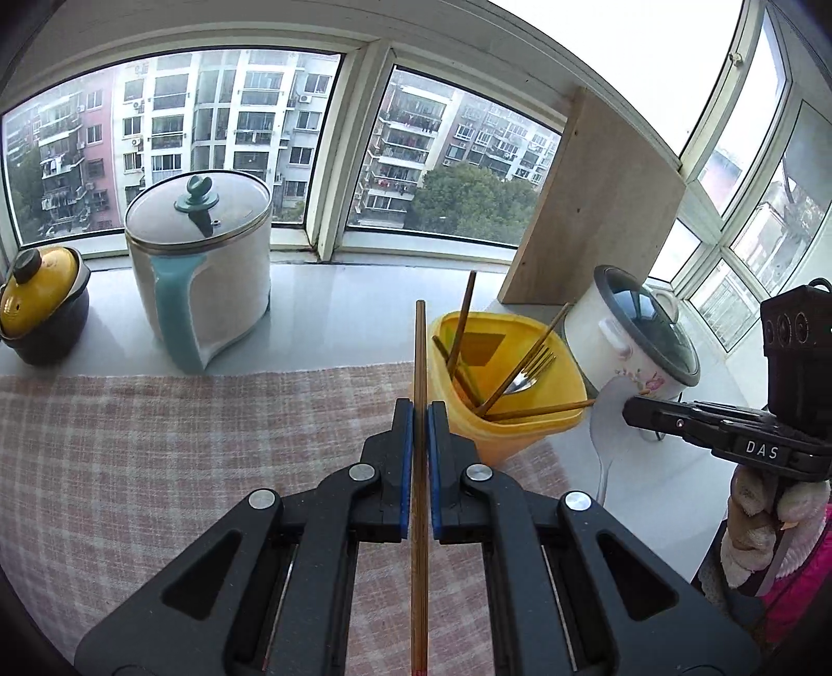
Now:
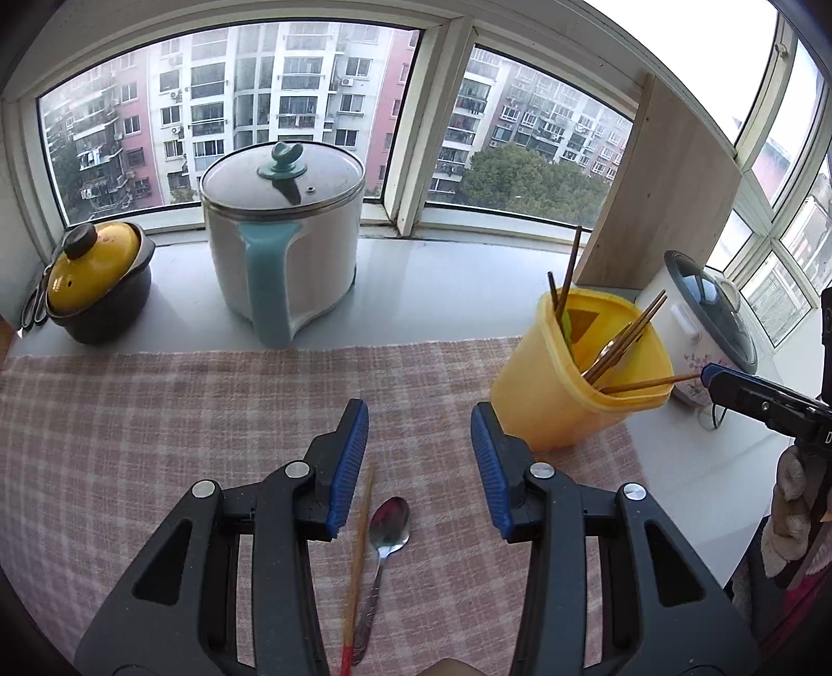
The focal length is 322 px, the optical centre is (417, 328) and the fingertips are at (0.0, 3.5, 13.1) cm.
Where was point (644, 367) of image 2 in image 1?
[550, 391]
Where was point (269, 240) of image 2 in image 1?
[175, 273]
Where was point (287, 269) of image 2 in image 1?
[191, 301]
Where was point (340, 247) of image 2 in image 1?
[250, 276]
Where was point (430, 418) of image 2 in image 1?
[335, 442]
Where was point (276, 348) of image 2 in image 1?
[193, 374]
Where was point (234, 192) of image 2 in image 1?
[151, 226]
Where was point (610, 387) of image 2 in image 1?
[510, 412]
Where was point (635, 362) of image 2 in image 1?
[541, 385]
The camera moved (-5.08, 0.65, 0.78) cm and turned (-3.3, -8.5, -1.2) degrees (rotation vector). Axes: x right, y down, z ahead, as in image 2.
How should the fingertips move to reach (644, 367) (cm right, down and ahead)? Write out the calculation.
Match in image 1: (550, 391)
Lens distortion: too large to triangulate
Estimated depth ≈ 26.1 cm
Right of the camera ≈ 22.7 cm
Down from the camera ≈ 3.9 cm
Offset = (right, down, depth) - fingertips = (22.7, 3.9, 26.1) - (0.0, 3.5, 13.1) = (22.7, 0.4, 13.0) cm
Would closing now pinch that exact spot? no
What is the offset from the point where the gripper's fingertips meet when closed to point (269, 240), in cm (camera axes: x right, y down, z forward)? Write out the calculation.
Match in image 1: (175, 273)
Lens distortion: too large to triangulate
Estimated depth ≈ 21.7 cm
Right of the camera ≈ -11.1 cm
Down from the camera ≈ -6.6 cm
Offset = (right, down, depth) - fingertips = (-11.1, -6.6, 21.7) - (0.0, 3.5, 13.1) = (-11.1, -10.1, 8.6) cm
Would closing now pinch that exact spot? no
